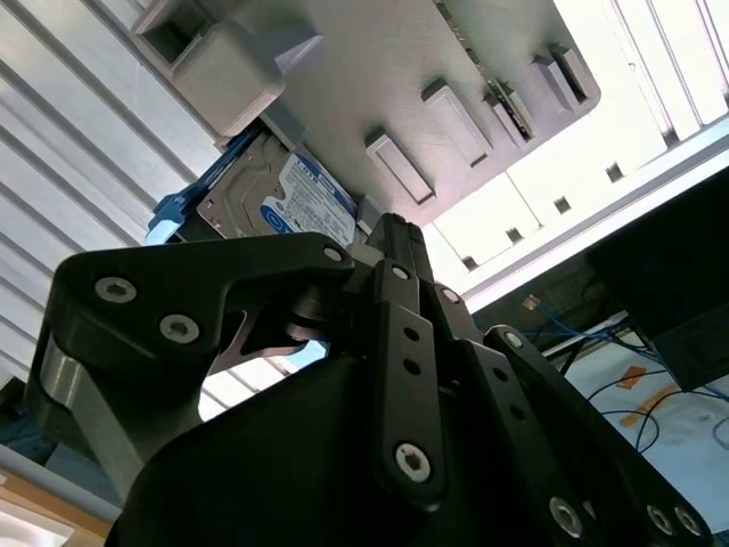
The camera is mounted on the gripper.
> Which is farther from the spot the photo was taken from, pixel column 195, row 233 or pixel column 619, row 272?
Pixel column 619, row 272.
> Which is farther from the spot the photo was taken from, pixel column 460, row 245 or pixel column 251, row 405?
Pixel column 460, row 245.
> Which is farther from the spot the photo was taken from, pixel column 373, row 284 or pixel column 277, row 440?
Pixel column 373, row 284.
